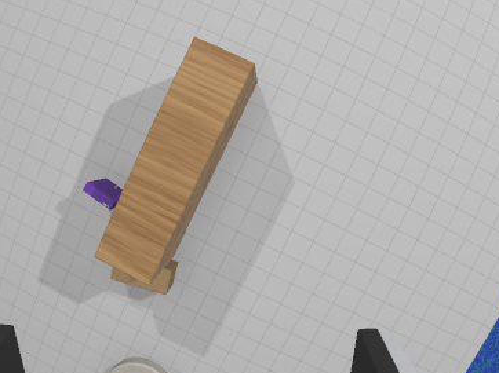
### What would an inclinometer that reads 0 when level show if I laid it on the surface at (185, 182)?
approx. 1 deg

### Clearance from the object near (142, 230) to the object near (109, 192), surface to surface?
approx. 0.02 metres

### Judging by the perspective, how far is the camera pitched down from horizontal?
approx. 85 deg

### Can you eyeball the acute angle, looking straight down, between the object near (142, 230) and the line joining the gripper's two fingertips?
approx. 64 deg

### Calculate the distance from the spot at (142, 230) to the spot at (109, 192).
approx. 0.11 metres

